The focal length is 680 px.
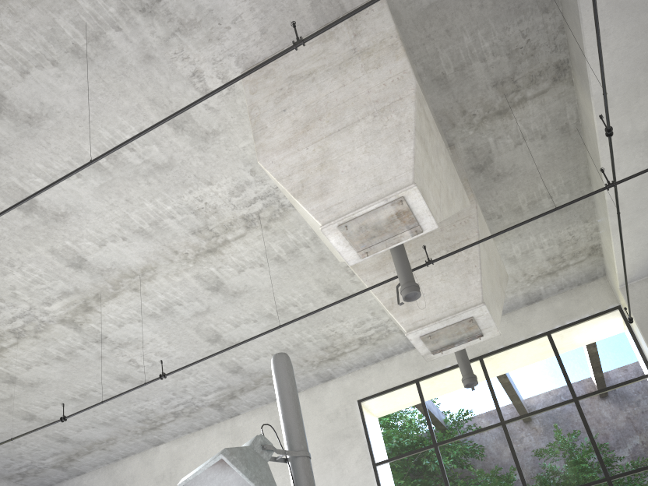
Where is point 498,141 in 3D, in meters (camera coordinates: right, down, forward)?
(2.65, -1.51, 10.88)

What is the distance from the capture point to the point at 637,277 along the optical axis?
532 inches

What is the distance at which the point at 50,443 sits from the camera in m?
16.1

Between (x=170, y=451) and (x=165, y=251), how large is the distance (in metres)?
7.91

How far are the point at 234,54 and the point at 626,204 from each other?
268 inches

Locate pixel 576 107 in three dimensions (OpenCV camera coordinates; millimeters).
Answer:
(3706, -1944, 10661)

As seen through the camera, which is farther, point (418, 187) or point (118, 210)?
point (118, 210)

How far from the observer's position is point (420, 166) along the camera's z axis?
7.25 m

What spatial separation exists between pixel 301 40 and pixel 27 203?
5.61 meters

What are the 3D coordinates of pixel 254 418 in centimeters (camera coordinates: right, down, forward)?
(-173, 434, 1654)

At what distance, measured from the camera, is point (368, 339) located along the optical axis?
49.1 feet

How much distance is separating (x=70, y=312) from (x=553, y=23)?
8898 millimetres

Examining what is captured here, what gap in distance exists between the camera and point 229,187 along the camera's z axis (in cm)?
1047

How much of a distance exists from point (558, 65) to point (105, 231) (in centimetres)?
697

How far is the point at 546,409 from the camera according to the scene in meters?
13.8

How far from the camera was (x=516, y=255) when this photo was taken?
44.1ft

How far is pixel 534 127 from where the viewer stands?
35.4ft

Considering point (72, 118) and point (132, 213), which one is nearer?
point (72, 118)

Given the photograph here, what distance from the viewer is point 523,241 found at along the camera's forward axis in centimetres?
1314

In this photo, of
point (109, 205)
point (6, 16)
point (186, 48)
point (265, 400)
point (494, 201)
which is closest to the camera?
point (6, 16)

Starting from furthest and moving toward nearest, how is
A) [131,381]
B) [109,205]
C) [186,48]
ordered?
[131,381]
[109,205]
[186,48]

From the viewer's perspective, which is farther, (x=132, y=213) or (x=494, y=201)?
(x=494, y=201)

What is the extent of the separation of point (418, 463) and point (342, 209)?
1022 inches
